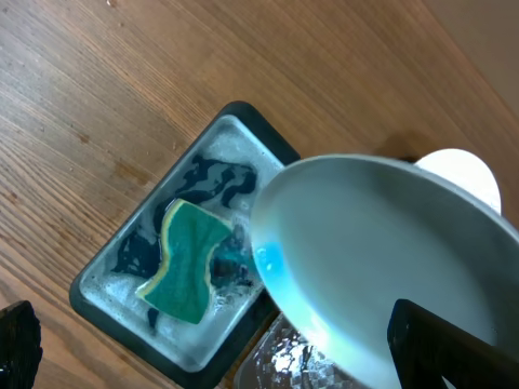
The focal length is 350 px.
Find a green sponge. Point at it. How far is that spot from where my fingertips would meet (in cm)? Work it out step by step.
Where the fingertips would meet: at (211, 319), depth ≈ 9.5 cm
Green sponge: at (187, 259), depth ≈ 38.5 cm
Forward = object depth - fingertip depth = 38.5 - 9.5 = 29.0 cm
Right of the fingertips ≈ -2.9 cm
Down from the fingertips ≈ 3.7 cm
Straight-line distance = √(forward² + right² + down²) = √(29.0² + (-2.9)² + 3.7²) = 29.4 cm
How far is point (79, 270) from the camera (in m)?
0.36
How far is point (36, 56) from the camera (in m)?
0.34
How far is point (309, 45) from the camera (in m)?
0.44
